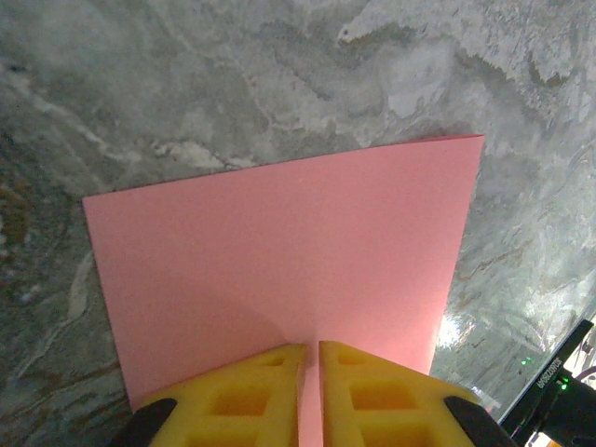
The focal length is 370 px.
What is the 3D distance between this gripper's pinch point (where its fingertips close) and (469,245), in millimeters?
78

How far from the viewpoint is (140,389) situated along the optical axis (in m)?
0.065

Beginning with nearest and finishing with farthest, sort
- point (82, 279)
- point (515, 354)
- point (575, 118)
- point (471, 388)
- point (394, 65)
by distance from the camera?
point (82, 279) < point (394, 65) < point (575, 118) < point (471, 388) < point (515, 354)

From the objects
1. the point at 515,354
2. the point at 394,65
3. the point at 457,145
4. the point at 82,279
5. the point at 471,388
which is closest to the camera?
the point at 82,279

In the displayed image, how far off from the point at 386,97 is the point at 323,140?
1.9 cm

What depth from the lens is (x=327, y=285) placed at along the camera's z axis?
87mm

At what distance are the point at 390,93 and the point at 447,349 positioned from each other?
0.123 m

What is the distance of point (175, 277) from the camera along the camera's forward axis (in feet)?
0.202

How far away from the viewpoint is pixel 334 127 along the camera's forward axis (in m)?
0.073

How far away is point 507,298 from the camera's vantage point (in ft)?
0.618

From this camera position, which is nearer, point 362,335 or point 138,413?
point 138,413

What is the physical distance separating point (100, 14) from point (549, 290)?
283mm

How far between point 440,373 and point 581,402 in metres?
0.262

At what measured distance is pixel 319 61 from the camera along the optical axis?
0.065 m

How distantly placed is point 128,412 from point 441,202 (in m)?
0.091

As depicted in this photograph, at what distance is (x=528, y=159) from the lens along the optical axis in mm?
141

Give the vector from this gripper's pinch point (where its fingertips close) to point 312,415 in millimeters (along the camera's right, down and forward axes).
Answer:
(1, 19, 10)

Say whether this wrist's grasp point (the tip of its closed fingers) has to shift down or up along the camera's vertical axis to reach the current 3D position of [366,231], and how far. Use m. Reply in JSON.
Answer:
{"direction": "up", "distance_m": 0.033}

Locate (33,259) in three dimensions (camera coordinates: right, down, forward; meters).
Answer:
(-0.036, 0.005, 0.048)

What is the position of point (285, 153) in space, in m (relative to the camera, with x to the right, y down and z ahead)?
(-0.003, -0.013, 0.068)

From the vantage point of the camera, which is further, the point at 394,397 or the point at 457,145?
the point at 457,145

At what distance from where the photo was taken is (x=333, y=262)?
3.35 inches

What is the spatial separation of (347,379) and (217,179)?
45 mm

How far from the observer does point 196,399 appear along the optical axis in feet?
0.209

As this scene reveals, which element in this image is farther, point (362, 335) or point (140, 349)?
point (362, 335)

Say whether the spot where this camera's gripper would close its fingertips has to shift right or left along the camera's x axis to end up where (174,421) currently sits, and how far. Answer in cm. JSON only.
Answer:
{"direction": "left", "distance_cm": 2.2}

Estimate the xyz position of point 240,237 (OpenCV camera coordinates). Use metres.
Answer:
(-0.011, 0.003, 0.067)
